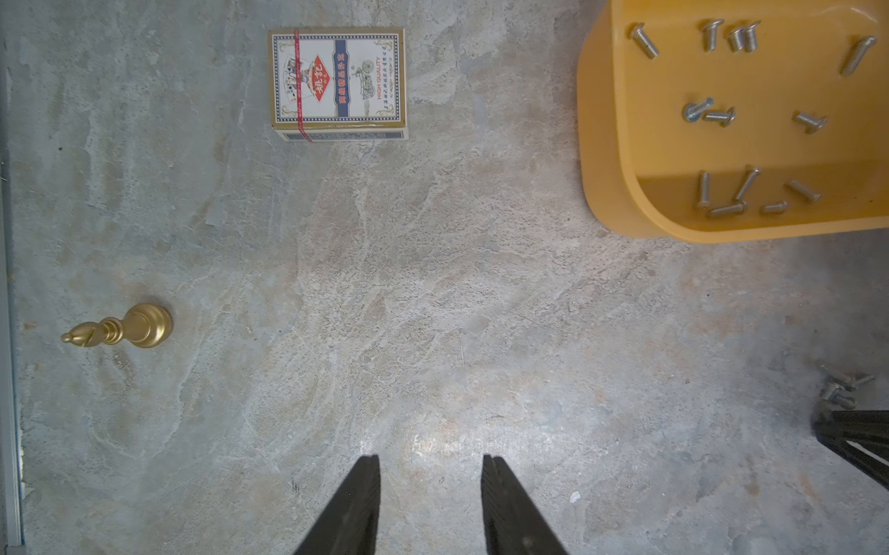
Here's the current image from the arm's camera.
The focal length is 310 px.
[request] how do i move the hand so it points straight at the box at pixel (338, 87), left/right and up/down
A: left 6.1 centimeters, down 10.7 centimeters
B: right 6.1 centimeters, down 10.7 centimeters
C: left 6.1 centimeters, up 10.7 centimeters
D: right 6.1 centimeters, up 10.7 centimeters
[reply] C
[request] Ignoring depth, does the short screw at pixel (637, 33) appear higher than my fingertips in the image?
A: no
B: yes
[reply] B
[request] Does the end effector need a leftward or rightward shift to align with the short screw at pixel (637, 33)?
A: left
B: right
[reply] B
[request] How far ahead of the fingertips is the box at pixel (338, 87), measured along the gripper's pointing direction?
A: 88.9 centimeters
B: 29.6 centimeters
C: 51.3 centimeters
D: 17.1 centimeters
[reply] D
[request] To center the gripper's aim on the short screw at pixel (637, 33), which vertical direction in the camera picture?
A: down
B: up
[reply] B
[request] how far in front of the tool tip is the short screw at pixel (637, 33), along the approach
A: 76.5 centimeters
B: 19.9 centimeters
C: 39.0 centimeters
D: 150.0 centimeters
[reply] B
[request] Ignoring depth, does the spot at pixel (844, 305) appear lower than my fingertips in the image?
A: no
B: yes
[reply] A
